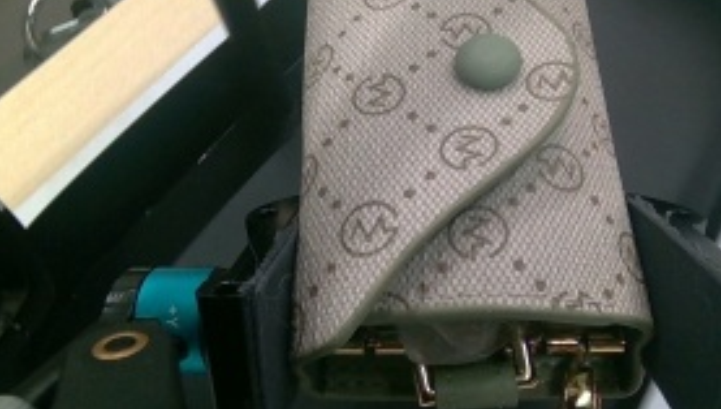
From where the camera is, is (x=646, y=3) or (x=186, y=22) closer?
(x=646, y=3)

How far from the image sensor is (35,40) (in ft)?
3.813

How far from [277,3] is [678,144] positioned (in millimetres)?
141

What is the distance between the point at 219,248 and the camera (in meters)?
0.183

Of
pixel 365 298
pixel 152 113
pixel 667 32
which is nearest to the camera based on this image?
pixel 365 298

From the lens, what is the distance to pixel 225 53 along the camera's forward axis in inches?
7.25

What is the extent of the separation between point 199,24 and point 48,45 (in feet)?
3.421

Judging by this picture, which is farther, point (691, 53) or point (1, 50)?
point (1, 50)

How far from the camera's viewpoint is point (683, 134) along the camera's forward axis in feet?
0.586

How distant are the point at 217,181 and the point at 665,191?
0.476 feet

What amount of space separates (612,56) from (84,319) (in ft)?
0.641

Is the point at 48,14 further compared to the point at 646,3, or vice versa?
the point at 48,14

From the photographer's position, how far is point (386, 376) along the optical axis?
8.7 cm

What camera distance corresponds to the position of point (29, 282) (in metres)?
0.131

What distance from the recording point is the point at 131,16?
0.906 ft

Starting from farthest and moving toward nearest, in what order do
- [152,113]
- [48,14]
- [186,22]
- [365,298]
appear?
[48,14]
[186,22]
[152,113]
[365,298]

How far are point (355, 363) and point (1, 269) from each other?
8.3cm

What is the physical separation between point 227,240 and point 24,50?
125.6 centimetres

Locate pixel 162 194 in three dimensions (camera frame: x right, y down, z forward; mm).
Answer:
(-63, -3, 189)

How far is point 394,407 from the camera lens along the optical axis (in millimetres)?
149

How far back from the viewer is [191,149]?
0.629ft

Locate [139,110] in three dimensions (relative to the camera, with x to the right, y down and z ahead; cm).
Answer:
(-9.0, -3.8, 24.4)

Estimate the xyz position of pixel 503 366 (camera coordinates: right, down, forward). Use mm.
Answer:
(21, 23, 79)
